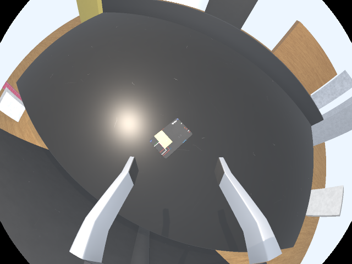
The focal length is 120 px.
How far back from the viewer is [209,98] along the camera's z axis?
33.2 cm

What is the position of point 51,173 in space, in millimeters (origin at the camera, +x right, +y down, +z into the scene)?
(-817, 274, 476)

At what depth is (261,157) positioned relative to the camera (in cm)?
30.3

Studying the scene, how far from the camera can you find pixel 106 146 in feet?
0.781

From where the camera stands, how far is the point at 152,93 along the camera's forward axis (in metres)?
0.302

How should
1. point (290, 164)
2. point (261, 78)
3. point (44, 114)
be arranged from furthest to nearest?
point (261, 78)
point (290, 164)
point (44, 114)

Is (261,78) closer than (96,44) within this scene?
No

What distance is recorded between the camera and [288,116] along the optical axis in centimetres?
41.0

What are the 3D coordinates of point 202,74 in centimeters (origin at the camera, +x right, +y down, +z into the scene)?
(8.7, -18.9, 36.2)

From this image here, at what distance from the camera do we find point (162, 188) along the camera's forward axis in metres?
0.234

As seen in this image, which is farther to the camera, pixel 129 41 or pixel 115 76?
pixel 129 41

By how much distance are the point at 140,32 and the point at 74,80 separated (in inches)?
13.77

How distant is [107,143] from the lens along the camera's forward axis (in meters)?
0.241

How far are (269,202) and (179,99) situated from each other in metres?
0.419

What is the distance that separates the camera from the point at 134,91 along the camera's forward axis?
0.969ft

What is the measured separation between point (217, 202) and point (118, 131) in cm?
28.1

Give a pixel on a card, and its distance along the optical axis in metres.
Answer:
(170,137), 0.272 metres

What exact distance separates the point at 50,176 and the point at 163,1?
3.921 ft
